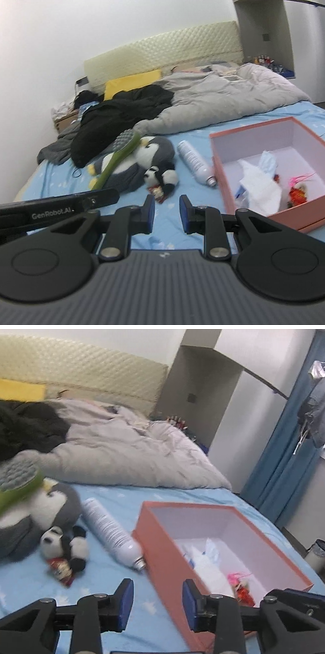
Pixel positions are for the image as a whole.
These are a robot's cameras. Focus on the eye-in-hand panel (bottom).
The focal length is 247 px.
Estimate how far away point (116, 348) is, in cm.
159.7
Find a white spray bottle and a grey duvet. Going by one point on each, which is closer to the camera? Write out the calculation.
White spray bottle: at (110, 531), depth ~ 55.5 cm
Grey duvet: at (126, 453), depth ~ 82.9 cm
Compare the depths: 55.5 < 82.9
Closer: white spray bottle
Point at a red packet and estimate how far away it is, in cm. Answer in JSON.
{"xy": [60, 572], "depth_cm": 44.4}
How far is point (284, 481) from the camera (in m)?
2.227
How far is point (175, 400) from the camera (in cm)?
209.6
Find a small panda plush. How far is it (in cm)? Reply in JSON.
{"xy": [67, 547], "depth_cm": 47.4}
